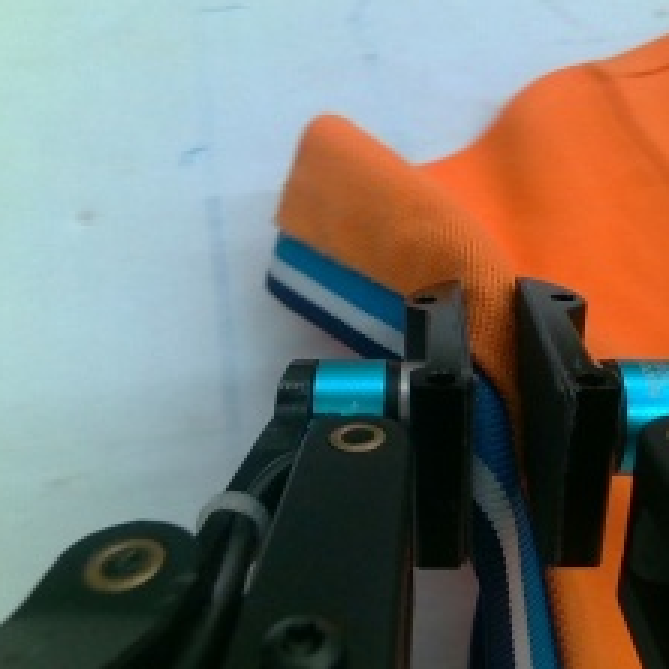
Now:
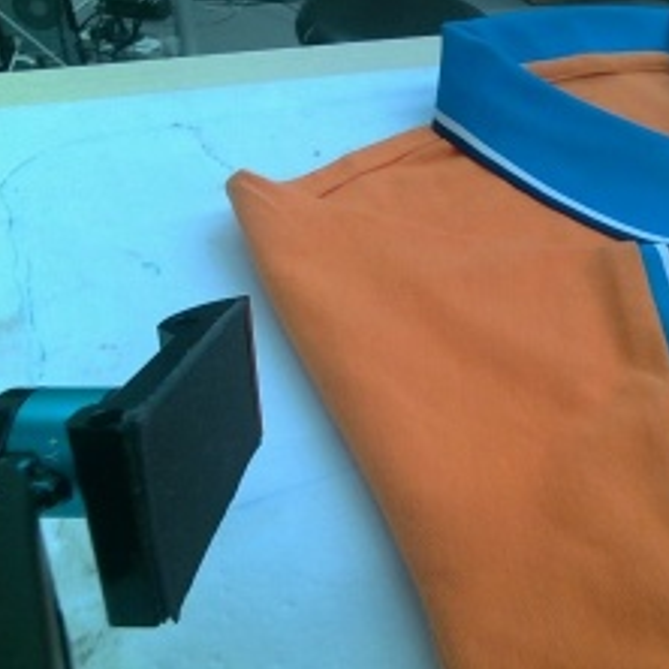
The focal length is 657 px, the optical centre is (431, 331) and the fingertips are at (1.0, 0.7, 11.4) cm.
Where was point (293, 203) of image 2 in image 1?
[640, 75]
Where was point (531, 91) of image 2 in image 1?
out of view
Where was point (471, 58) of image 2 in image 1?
out of view
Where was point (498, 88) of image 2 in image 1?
out of view
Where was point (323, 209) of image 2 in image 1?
out of view
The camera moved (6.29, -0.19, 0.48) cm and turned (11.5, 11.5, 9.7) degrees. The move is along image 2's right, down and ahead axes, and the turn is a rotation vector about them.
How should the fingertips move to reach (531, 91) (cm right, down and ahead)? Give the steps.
Match in image 1: out of view, so can't triangulate
Estimated depth ≈ 26.5 cm
Right of the camera = (x - centre x) * depth / focal length = (531 - 431) * 26.5 / 657 = 4.0 cm
Down from the camera = (y - centre y) * depth / focal length = (91 - 331) * 26.5 / 657 = -9.7 cm
From the fingertips = (right, down, depth) - fingertips = (4.0, -9.7, 26.5) - (1.0, 0.7, 11.4) = (3.0, -10.4, 15.1) cm
Between the fingers? no
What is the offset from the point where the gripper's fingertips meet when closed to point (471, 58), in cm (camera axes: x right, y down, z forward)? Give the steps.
Match in image 1: out of view, so can't triangulate
Estimated depth ≈ 26.8 cm
Right of the camera = (x - centre x) * depth / focal length = (471 - 431) * 26.8 / 657 = 1.6 cm
Down from the camera = (y - centre y) * depth / focal length = (58 - 331) * 26.8 / 657 = -11.1 cm
From the fingertips = (right, down, depth) - fingertips = (1.6, -11.1, 26.8) - (1.0, 0.7, 11.4) = (0.6, -11.8, 15.4) cm
Between the fingers? no
